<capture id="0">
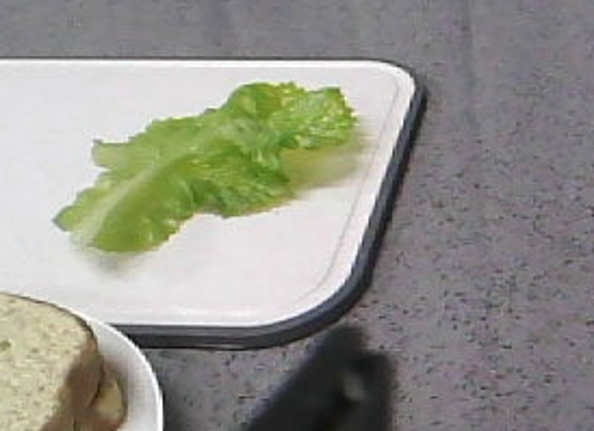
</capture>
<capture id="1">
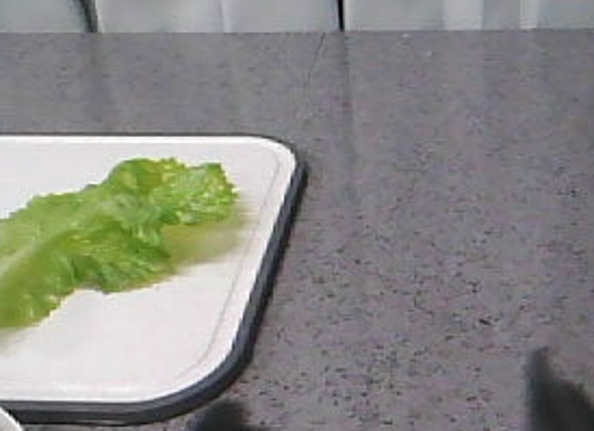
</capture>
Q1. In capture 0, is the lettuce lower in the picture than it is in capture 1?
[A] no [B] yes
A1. A

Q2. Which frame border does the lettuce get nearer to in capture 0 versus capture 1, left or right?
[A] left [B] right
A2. B

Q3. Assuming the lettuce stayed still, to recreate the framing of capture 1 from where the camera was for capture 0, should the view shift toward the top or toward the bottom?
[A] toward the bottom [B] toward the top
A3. B

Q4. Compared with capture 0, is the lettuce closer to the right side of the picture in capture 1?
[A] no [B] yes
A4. A

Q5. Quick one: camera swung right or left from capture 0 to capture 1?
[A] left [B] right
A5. B

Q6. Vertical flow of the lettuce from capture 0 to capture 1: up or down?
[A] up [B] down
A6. B

